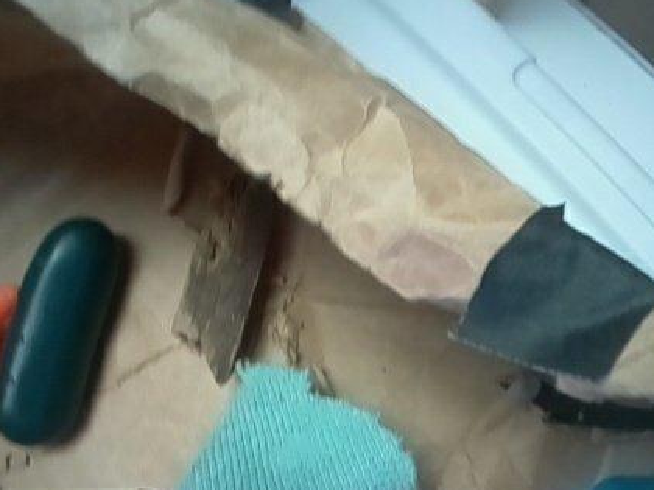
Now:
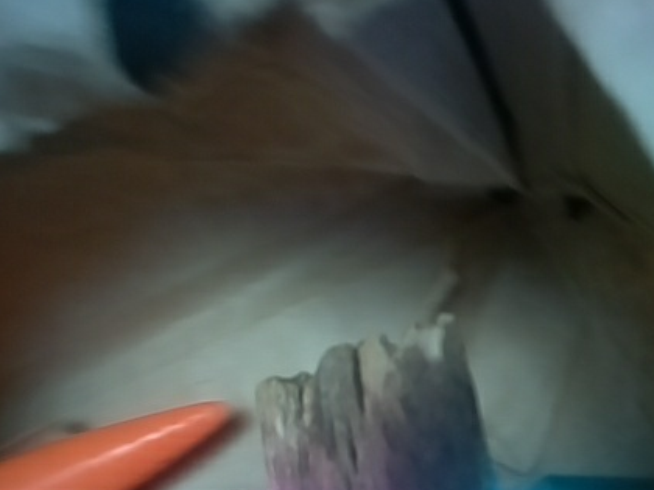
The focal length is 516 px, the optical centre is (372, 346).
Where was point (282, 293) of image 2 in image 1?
[42, 207]
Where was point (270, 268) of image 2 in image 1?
[26, 189]
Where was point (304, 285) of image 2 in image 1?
[59, 195]
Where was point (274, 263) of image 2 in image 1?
[29, 184]
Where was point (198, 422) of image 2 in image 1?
out of view
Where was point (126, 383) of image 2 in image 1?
out of view
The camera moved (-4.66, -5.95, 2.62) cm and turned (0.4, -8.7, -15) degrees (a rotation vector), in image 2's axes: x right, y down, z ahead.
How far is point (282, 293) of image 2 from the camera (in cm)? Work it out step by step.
Match in image 1: (42, 207)
Lens distortion: too large to triangulate
Depth by eye ≈ 17.7 cm
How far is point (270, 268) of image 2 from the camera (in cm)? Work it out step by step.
Match in image 1: (26, 189)
Lens distortion: too large to triangulate
Depth by eye ≈ 17.7 cm
